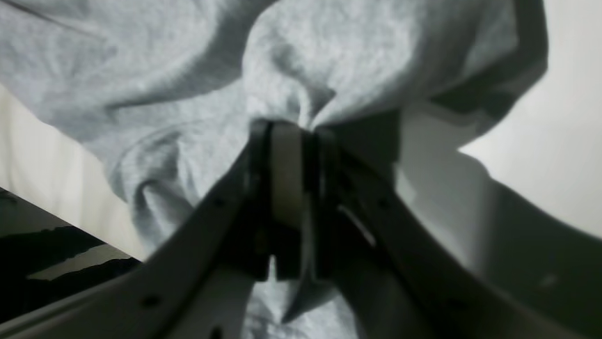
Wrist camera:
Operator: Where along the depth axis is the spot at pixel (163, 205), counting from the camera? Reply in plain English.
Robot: Its depth is about 162 millimeters.
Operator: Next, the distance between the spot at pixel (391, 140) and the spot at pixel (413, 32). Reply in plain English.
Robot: It comes to 52 millimeters.
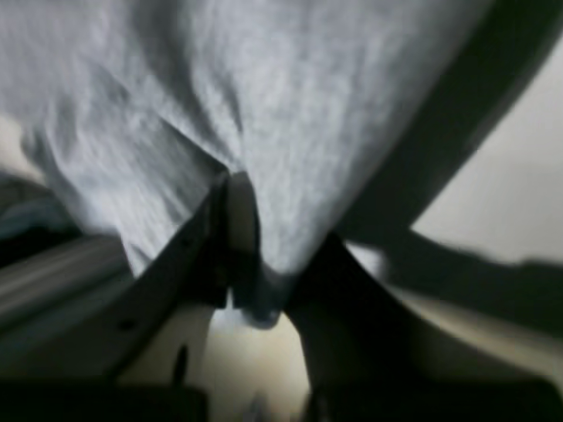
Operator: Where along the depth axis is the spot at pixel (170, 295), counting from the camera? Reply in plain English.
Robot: Its depth is about 64 millimeters.
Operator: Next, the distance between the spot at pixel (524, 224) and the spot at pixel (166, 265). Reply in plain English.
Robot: It comes to 89 millimeters.
